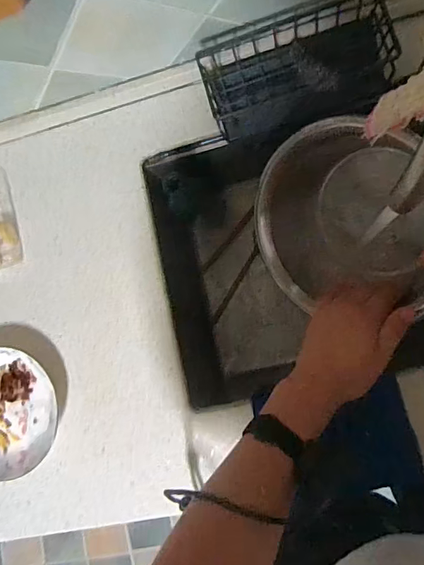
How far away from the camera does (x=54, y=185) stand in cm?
67.5

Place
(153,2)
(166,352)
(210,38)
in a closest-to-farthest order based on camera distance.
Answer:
(153,2)
(210,38)
(166,352)

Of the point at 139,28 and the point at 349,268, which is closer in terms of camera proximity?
the point at 139,28

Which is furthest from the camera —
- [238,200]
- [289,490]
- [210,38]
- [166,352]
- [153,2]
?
[238,200]

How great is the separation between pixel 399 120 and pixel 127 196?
0.424m

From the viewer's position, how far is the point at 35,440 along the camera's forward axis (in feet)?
2.202

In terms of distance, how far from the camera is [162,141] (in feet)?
2.140

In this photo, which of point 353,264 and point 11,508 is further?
point 11,508

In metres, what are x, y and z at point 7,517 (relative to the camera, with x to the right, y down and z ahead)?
(-0.296, 0.336, 0.701)

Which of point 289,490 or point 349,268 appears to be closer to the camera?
point 289,490

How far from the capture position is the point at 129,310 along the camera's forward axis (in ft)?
2.142

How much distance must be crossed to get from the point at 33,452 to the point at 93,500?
106 millimetres

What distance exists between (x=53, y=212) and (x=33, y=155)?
0.097m

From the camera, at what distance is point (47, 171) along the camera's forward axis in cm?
67.7

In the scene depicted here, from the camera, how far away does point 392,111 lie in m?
0.317

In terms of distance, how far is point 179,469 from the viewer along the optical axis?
0.642 m

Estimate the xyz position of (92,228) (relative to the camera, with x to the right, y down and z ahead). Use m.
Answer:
(-0.176, -0.082, 0.666)

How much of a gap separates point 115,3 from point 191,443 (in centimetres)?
55.6

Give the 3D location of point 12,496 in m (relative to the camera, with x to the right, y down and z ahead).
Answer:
(-0.287, 0.304, 0.693)

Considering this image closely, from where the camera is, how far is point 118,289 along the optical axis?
25.79 inches

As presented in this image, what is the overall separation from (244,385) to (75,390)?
29.4 cm

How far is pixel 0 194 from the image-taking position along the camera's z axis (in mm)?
693

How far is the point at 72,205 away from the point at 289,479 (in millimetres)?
468
